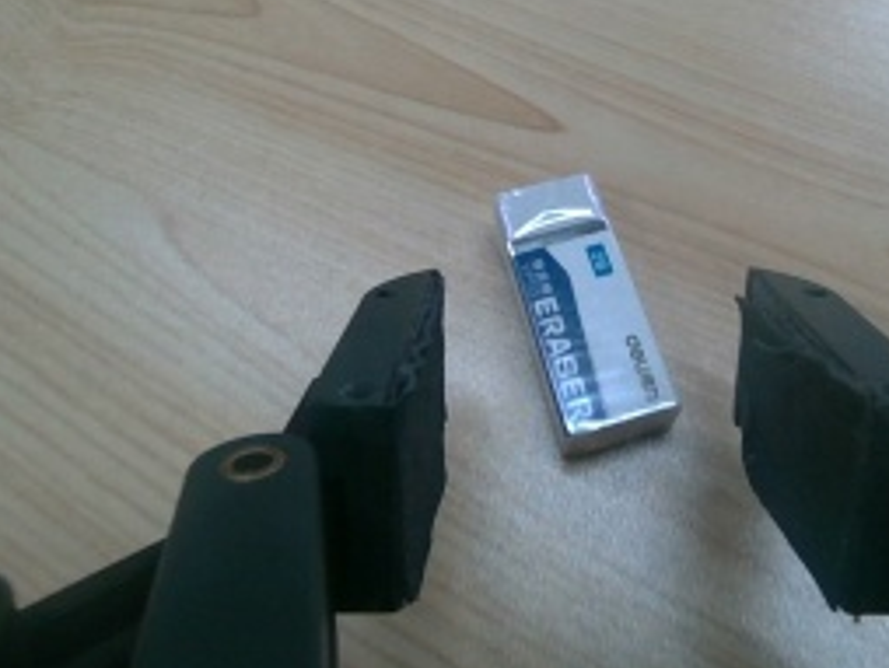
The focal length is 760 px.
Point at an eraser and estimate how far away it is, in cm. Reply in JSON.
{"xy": [586, 309], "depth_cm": 11.7}
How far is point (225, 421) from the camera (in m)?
0.122
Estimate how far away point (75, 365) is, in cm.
12.7
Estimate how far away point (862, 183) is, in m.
0.139
